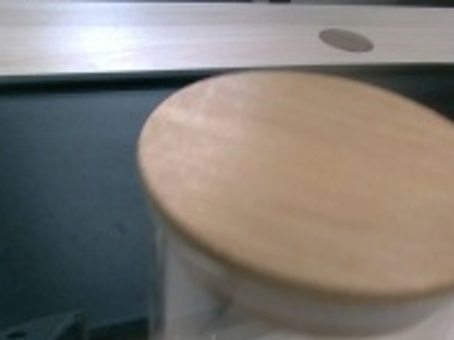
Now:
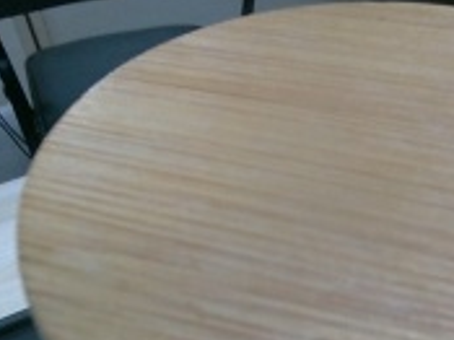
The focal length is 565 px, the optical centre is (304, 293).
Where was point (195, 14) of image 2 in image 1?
out of view
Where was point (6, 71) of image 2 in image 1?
out of view
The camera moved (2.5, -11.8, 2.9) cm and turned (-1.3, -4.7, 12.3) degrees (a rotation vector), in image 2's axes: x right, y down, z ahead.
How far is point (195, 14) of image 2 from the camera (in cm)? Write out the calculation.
Same point in image 1: out of view, so can't triangulate
Depth: about 149.0 cm
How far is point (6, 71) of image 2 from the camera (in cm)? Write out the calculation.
Same point in image 1: out of view, so can't triangulate
Depth: about 93.5 cm
